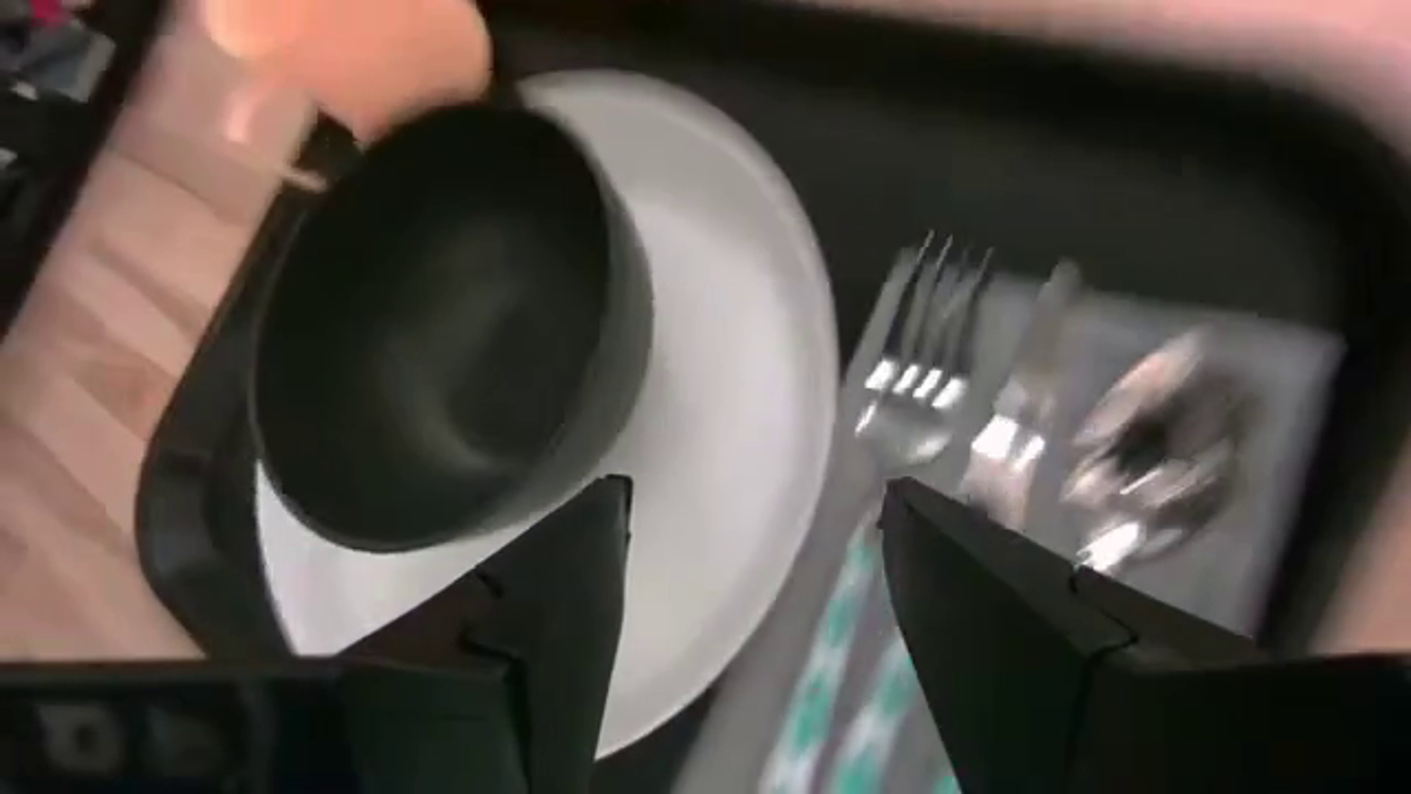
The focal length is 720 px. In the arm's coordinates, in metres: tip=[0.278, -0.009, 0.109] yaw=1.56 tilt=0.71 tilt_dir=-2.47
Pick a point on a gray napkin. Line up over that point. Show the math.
Gray napkin: at (1207, 581)
Going straight down, the gripper lands at: (933, 520)
Offset right in the picture ≈ 0.066 m
Offset up in the picture ≈ -0.014 m
Picture right, in the arm's axes = (cos(yaw), sin(yaw)) = (cos(1.56), sin(1.56)) = (0.011, 1.000)
Picture up, in the arm's axes = (-sin(yaw), cos(yaw)) = (-1.000, 0.011)
Move = offset right * picture right + offset up * picture up = 0.066 * (0.011, 1.000) + (-0.014) * (-1.000, 0.011) = (0.015, 0.066) m
Target = tip + move = (0.278, -0.009) + (0.015, 0.066) = (0.293, 0.057) m
Length of the move = sqrt(0.015^2 + 0.066^2) = 0.068 m
Lined up before the move (within 0.02 m)? 0.068 >= 0.02, so no
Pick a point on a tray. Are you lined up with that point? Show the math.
Tray: at (1207, 184)
Going straight down, the gripper lands at: (933, 520)
Offset right in the picture ≈ 0.079 m
Offset up in the picture ≈ 0.096 m
Picture right, in the arm's axes = (cos(yaw), sin(yaw)) = (cos(1.56), sin(1.56)) = (0.011, 1.000)
Picture up, in the arm's axes = (-sin(yaw), cos(yaw)) = (-1.000, 0.011)
Move = offset right * picture right + offset up * picture up = 0.079 * (0.011, 1.000) + 0.096 * (-1.000, 0.011) = (-0.095, 0.080) m
Target = tip + move = (0.278, -0.009) + (-0.095, 0.080) = (0.183, 0.071) m
Length of the move = sqrt((-0.095)^2 + 0.080^2) = 0.124 m
Lined up (within 0.02 m)? 0.124 >= 0.02, so no
